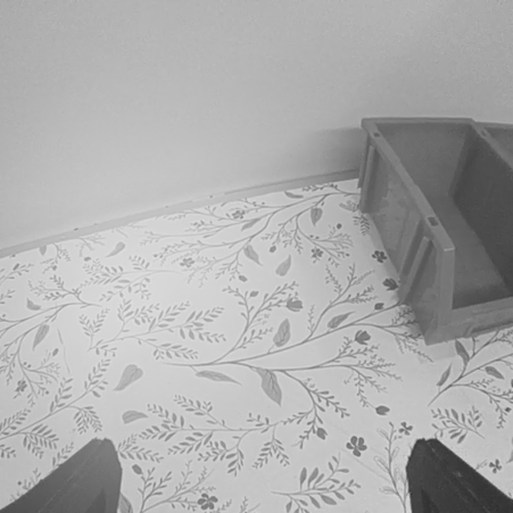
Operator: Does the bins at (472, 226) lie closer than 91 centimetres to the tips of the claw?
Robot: Yes
